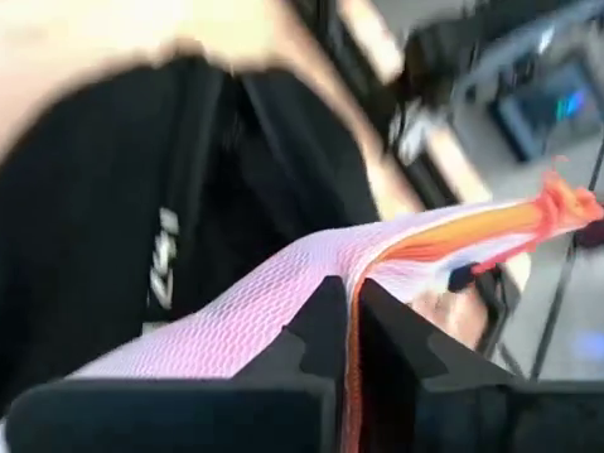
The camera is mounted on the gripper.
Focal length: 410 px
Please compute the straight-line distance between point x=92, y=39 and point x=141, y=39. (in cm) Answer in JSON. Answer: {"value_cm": 4.9}
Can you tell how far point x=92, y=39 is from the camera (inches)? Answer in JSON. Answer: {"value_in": 15.3}
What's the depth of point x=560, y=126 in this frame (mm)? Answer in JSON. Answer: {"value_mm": 2318}
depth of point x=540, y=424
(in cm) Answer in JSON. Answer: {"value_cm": 3.4}
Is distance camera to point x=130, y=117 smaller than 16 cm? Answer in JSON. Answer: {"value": false}
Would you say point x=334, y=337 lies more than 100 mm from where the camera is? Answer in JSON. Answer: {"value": false}
